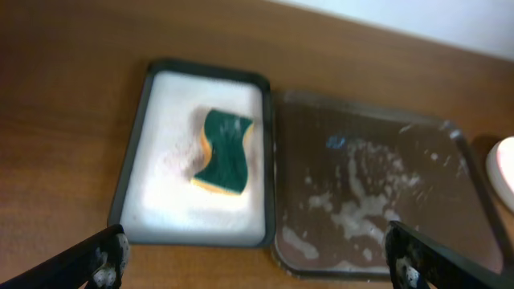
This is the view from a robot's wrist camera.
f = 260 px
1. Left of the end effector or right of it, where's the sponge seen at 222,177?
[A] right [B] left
[B]
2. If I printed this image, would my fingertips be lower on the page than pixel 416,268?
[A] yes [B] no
[B]
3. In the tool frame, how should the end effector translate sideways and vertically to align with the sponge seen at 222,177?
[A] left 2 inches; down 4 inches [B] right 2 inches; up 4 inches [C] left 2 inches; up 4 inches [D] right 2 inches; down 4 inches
[A]
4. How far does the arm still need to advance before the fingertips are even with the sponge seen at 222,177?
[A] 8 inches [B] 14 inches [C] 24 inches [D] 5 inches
[A]
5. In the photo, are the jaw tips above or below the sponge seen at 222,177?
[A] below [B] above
[A]
